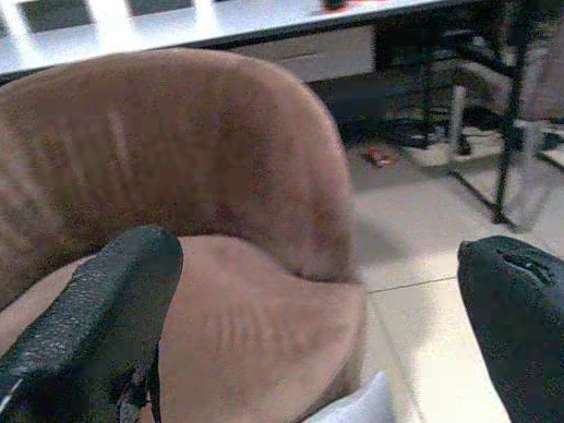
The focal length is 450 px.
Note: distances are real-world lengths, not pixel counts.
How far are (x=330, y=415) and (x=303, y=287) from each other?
0.727ft

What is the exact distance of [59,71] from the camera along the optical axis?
0.877 metres

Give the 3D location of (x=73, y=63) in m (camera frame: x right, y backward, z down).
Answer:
(-0.415, -0.891, -0.294)

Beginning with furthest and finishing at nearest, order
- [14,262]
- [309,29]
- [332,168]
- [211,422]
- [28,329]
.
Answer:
[309,29]
[14,262]
[332,168]
[211,422]
[28,329]

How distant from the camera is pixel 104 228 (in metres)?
0.888

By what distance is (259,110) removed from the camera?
76.9cm

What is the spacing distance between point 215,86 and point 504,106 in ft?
2.783

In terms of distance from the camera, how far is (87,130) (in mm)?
851

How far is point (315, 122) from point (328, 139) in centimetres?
3.8

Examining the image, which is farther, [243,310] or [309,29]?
[309,29]

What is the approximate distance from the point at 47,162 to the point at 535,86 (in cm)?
112.5

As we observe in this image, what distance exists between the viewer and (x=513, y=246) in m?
0.085

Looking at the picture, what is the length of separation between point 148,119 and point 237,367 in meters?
0.503

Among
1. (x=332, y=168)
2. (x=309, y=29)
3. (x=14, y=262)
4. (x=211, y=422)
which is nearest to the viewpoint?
(x=211, y=422)

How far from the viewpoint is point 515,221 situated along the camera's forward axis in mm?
1369

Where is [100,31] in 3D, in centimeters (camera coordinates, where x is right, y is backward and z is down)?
(-51.0, -126.0, -50.8)

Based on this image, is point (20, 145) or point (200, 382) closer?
point (200, 382)

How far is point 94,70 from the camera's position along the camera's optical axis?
0.870m

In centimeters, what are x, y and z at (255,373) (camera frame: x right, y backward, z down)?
(-3.5, -58.9, 21.7)

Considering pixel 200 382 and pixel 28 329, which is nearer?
pixel 28 329

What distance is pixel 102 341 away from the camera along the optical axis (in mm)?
64

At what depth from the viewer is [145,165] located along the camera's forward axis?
2.824 ft

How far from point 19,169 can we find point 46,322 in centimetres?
89.1
